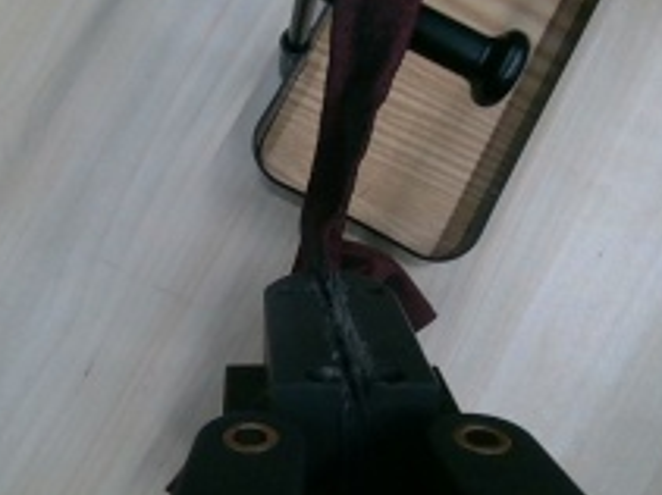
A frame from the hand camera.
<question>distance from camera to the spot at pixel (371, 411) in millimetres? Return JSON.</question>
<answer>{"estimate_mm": 81}</answer>
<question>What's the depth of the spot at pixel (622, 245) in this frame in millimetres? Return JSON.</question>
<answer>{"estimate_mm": 313}</answer>
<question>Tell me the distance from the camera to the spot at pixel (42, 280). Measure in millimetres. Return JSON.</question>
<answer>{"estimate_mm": 289}</answer>
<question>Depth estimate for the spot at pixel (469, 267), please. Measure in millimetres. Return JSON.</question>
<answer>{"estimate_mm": 306}</answer>
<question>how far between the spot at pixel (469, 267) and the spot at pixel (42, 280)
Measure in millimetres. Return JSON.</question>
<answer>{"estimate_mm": 188}</answer>
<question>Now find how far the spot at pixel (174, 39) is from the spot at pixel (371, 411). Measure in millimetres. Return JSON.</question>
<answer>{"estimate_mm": 262}</answer>
